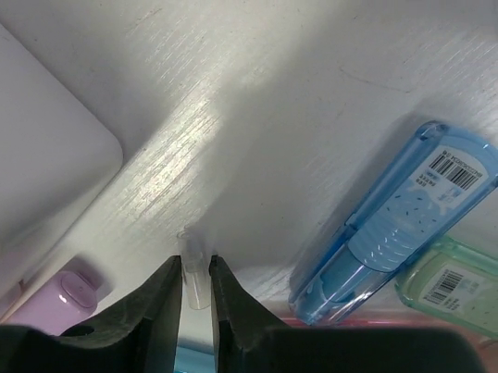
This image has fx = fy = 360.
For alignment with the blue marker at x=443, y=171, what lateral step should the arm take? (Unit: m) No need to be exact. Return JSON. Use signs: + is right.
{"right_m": 0.07}
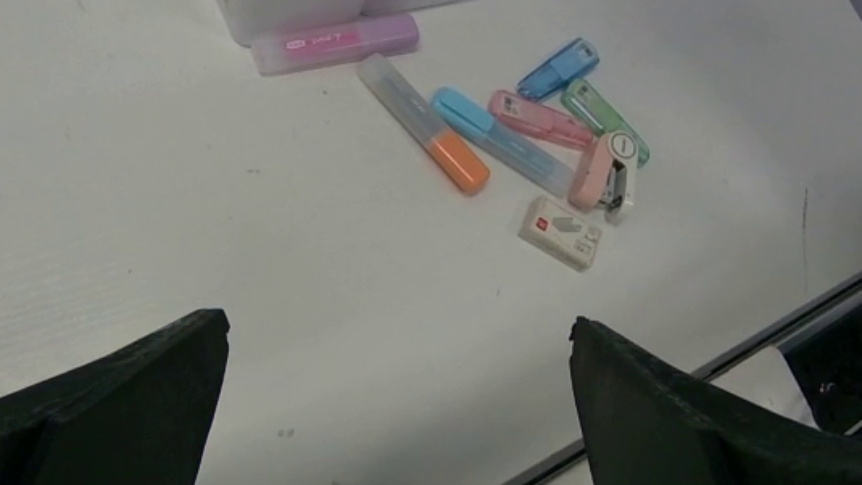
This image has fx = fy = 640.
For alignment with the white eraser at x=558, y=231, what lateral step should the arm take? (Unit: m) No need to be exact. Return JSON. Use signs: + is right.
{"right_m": 0.10}
